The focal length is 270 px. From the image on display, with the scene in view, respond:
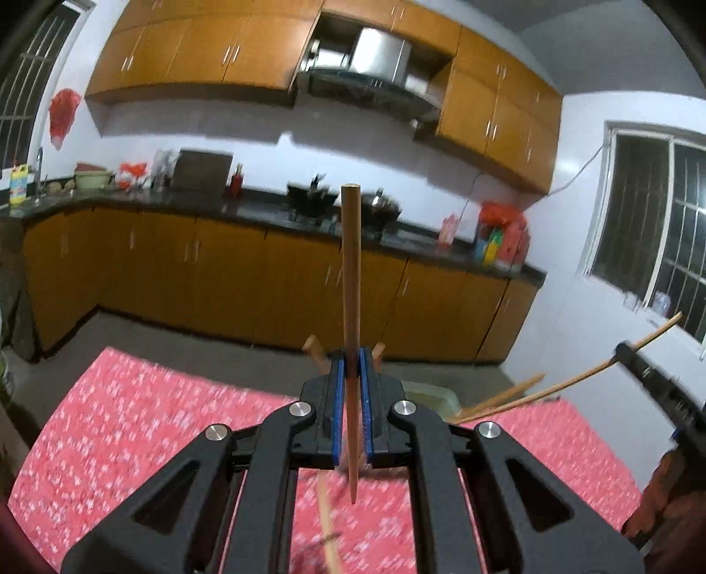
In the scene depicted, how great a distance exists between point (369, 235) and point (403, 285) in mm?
340

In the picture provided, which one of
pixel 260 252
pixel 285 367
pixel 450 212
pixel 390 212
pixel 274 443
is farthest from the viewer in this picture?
pixel 450 212

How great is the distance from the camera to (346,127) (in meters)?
1.66

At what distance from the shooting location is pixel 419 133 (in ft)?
5.46

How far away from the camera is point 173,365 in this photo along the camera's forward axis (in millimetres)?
1148

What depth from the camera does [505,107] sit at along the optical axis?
4.566 feet

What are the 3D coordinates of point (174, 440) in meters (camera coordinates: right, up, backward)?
(-0.254, -0.220, -0.281)

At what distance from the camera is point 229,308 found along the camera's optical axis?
1391mm

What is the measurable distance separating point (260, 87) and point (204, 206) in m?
0.75

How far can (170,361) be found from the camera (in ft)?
3.82

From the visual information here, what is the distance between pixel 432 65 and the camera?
1420mm

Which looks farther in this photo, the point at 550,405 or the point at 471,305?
the point at 471,305

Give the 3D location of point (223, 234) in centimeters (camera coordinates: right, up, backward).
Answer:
(-64.0, 25.9, -123.6)

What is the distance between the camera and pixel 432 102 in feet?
4.18

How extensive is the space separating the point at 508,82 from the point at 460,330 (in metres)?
1.88

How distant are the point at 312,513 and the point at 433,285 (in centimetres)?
143.7

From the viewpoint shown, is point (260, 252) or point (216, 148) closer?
point (260, 252)
